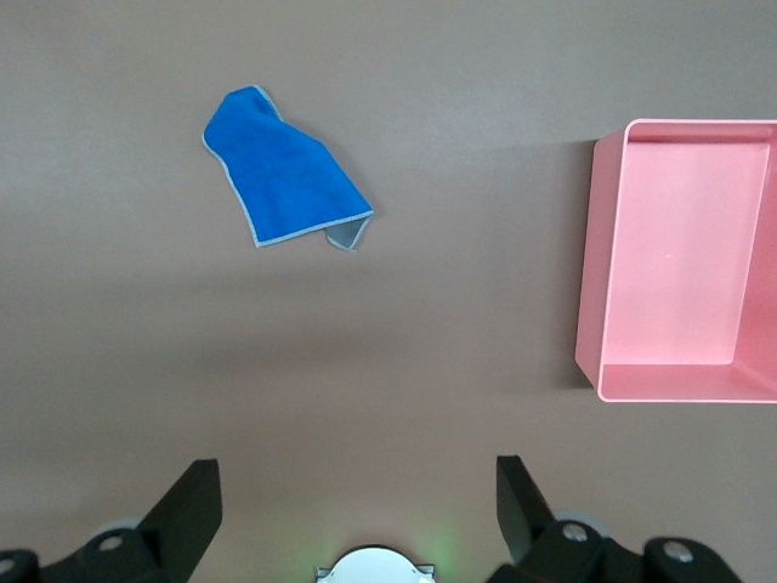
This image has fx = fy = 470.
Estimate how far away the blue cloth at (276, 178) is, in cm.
57.6
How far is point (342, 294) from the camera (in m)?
0.638
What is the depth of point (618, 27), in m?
0.560
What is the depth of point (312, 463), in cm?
69.5
